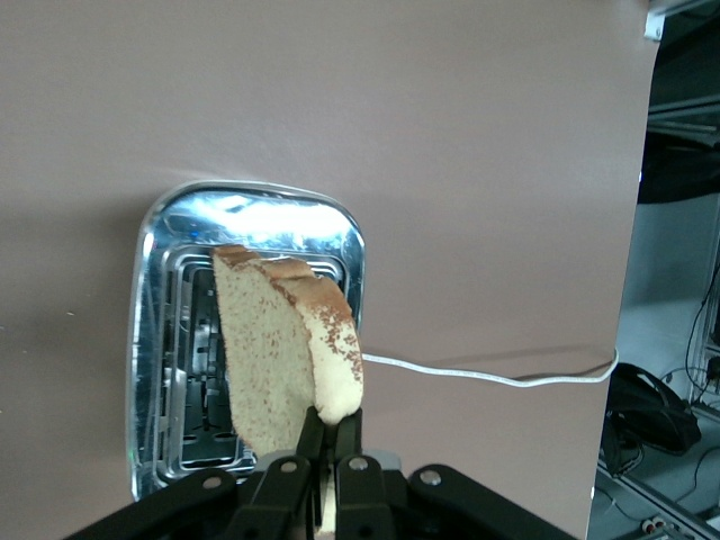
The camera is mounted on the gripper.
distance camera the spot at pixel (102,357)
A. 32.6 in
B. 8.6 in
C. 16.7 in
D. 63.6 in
C
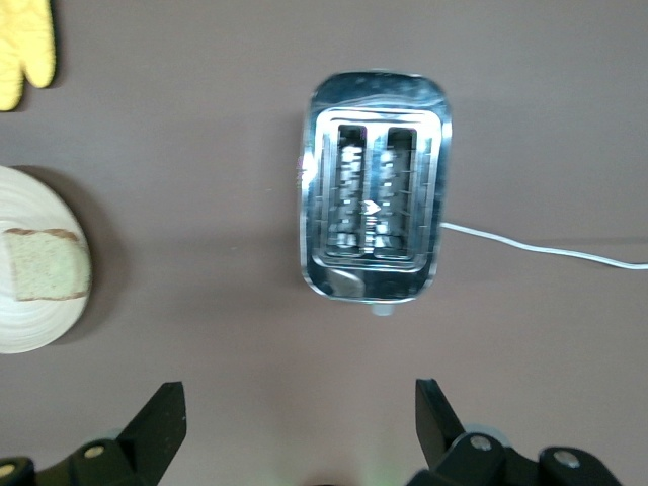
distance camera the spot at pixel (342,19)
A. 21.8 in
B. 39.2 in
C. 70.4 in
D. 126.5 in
A
